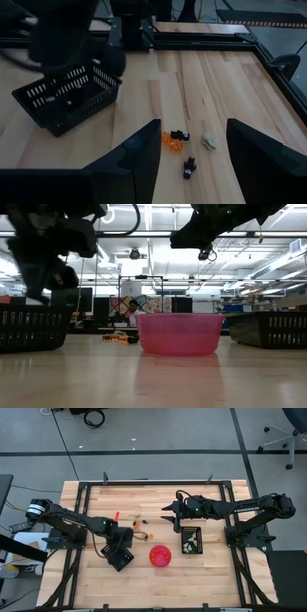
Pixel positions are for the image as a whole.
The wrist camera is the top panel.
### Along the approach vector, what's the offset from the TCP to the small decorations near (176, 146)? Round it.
21cm

